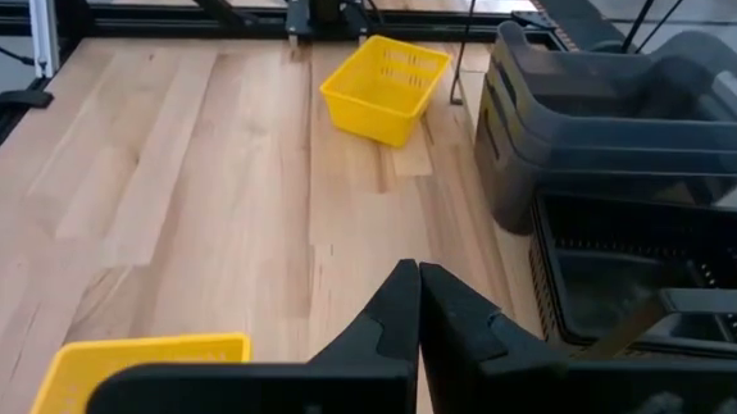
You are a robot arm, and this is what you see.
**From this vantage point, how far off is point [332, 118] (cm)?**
49 cm.

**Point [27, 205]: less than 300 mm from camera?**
no

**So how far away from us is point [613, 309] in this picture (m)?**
Depth: 0.31 m.

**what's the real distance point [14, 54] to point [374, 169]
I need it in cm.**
That's roughly 53 cm.

